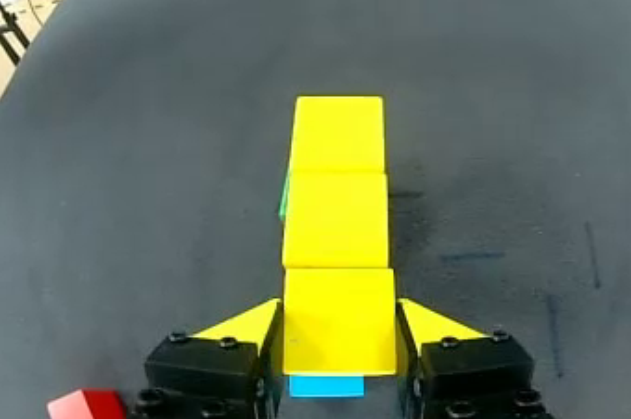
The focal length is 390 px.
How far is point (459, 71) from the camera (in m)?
0.255
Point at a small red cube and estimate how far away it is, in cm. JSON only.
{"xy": [88, 416], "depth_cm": 12.4}
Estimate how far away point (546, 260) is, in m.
0.188
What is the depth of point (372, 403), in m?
0.158
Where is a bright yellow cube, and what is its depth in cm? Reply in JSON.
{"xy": [334, 227], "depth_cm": 11.0}
